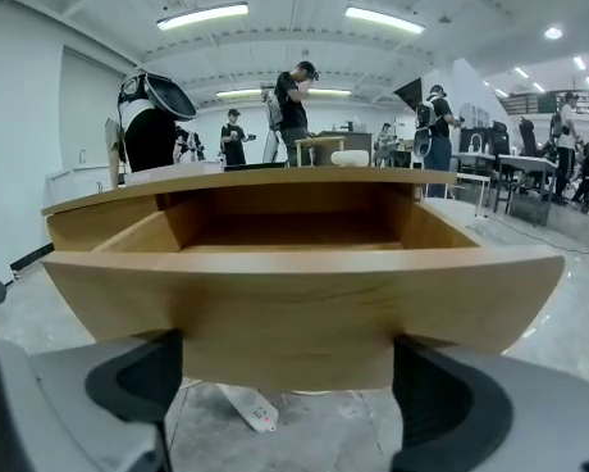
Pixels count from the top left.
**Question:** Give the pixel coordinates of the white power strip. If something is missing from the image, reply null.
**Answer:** (x=245, y=408)

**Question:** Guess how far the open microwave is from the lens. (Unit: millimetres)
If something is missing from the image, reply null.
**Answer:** null

